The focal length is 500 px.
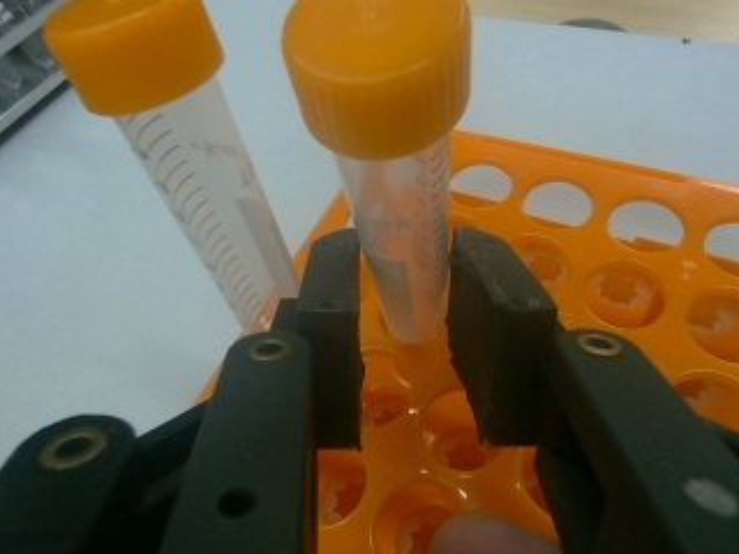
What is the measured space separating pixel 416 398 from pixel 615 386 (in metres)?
0.056

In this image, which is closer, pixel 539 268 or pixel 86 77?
pixel 86 77

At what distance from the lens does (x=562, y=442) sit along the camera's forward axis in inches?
2.79

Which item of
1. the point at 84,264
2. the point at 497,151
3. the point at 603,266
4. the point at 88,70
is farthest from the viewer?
the point at 84,264

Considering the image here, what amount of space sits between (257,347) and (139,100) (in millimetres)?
37

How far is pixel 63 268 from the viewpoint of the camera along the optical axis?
0.745 ft

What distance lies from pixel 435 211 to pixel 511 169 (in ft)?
0.286

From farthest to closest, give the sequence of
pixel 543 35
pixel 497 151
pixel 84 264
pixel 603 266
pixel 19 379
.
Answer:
pixel 543 35 → pixel 84 264 → pixel 19 379 → pixel 497 151 → pixel 603 266

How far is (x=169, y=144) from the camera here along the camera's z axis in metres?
0.073

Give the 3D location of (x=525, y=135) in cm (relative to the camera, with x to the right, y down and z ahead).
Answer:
(6.8, -6.2, 21.9)

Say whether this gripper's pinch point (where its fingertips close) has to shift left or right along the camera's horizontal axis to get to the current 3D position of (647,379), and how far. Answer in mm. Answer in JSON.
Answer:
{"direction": "right", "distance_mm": 27}

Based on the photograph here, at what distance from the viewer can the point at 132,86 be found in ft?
0.214

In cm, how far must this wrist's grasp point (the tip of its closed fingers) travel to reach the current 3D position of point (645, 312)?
5.7

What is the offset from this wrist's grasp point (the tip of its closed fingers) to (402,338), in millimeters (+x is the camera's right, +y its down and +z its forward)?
(-1, 8, 6)

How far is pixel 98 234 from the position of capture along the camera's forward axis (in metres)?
0.236

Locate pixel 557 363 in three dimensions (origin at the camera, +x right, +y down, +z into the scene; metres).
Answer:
(0.027, 0.012, 0.071)

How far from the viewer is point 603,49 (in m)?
0.242

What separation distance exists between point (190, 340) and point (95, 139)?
0.156m

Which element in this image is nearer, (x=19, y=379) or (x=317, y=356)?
(x=317, y=356)

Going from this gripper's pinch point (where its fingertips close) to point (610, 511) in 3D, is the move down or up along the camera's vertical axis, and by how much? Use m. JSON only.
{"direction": "down", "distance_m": 0.019}

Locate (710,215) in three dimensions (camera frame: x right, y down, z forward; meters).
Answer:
(0.086, -0.015, 0.126)

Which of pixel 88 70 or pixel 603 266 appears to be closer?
pixel 88 70

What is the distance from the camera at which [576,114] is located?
0.221 meters

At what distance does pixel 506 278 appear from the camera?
0.080m

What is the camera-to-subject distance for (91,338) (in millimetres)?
203

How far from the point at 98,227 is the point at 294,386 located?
0.705 feet

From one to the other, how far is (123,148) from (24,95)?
0.084 m
